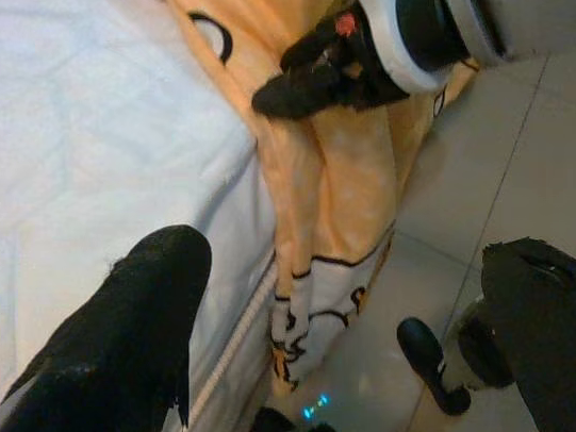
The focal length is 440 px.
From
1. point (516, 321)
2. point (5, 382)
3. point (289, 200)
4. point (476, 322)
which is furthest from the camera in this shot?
point (476, 322)

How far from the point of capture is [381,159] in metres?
0.323

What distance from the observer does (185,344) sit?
86 mm

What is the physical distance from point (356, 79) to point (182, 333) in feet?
0.588

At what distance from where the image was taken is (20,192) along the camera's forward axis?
10.20 inches

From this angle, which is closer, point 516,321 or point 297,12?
point 516,321

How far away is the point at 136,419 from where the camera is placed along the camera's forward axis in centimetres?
6.8

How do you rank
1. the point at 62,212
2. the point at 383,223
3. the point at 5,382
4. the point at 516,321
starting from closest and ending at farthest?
the point at 516,321 < the point at 5,382 < the point at 62,212 < the point at 383,223

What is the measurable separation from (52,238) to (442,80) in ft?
0.736

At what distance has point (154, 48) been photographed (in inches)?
11.79

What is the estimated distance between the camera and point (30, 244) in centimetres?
24.8

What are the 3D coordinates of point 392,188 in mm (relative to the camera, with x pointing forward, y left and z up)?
(348, -84, 21)

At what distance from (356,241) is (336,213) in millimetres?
34

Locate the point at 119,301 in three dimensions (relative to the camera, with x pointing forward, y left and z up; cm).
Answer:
(6.9, 2.6, -1.3)

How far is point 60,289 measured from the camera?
0.239 meters

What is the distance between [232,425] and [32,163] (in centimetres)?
34.0

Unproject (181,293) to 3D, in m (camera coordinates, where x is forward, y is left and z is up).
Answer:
(0.083, 0.020, -0.015)

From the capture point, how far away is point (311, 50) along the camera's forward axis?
0.823 feet

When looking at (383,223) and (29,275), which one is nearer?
(29,275)

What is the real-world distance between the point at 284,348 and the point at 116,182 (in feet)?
0.691

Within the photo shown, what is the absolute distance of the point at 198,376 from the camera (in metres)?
0.282

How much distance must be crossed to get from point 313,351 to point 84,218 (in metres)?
0.245

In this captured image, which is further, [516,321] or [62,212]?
[62,212]
